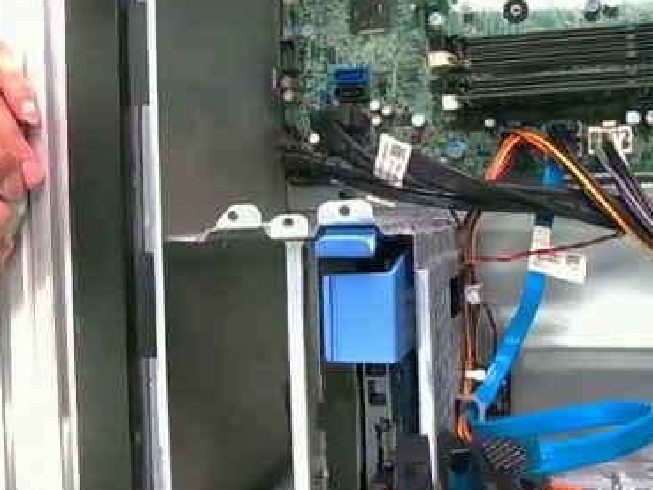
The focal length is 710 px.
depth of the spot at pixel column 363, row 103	34.9 centimetres
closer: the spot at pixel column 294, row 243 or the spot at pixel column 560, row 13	The spot at pixel column 294, row 243
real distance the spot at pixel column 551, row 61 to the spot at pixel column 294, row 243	16.9 centimetres
